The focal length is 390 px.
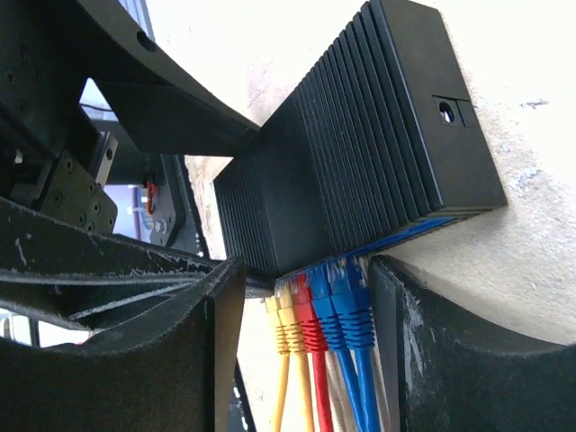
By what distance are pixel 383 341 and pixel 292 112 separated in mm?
89

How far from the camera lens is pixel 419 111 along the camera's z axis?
10.3 centimetres

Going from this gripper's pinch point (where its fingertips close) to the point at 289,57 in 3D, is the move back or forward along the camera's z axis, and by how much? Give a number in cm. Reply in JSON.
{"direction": "forward", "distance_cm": 5.1}

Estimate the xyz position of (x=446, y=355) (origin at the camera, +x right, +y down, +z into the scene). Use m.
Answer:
(0.027, 0.024, 0.064)

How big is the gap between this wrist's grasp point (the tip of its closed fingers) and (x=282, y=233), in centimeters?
2.7

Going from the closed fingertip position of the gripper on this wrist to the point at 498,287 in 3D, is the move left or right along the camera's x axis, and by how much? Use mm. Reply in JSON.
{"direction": "right", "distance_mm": 54}

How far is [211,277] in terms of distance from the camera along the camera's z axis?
11.7 cm

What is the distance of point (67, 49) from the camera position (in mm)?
153

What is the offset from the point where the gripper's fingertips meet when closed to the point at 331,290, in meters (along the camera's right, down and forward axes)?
(0.011, 0.002, 0.011)

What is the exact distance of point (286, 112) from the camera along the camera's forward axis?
0.155m

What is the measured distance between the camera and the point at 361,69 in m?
0.118

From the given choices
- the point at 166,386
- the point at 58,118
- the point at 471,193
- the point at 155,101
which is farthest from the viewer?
the point at 155,101

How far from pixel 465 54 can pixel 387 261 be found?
0.228 ft

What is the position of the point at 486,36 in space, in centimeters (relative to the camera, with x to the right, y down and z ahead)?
(5.7, -5.2, 10.9)

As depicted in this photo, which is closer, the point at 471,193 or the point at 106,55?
the point at 471,193

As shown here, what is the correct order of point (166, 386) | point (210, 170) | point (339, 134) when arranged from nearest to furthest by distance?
point (166, 386)
point (339, 134)
point (210, 170)

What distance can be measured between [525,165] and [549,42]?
1.23 inches

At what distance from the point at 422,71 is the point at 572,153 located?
44 mm

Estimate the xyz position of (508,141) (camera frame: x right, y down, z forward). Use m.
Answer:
(0.062, -0.021, 0.105)

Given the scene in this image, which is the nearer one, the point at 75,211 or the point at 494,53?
the point at 494,53

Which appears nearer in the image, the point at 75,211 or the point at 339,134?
the point at 339,134

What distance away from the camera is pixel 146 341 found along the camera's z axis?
0.068 metres

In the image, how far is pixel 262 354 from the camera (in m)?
0.243

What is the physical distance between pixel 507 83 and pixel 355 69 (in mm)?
44

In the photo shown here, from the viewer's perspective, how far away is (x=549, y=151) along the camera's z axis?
0.096 metres

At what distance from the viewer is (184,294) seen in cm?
10.3

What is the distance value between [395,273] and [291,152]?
64mm
